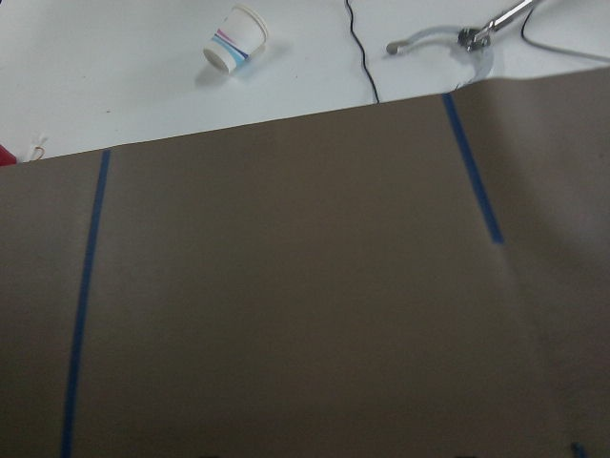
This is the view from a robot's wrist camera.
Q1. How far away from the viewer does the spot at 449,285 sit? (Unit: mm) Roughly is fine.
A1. 360

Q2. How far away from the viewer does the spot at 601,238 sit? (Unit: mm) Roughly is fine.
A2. 366

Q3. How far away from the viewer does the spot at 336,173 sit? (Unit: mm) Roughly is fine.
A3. 418

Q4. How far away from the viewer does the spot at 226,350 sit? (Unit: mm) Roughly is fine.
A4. 375

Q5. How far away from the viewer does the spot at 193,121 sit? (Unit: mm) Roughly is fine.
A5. 622

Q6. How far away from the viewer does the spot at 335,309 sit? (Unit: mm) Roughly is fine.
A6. 371

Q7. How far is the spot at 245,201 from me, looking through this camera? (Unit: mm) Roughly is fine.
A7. 424

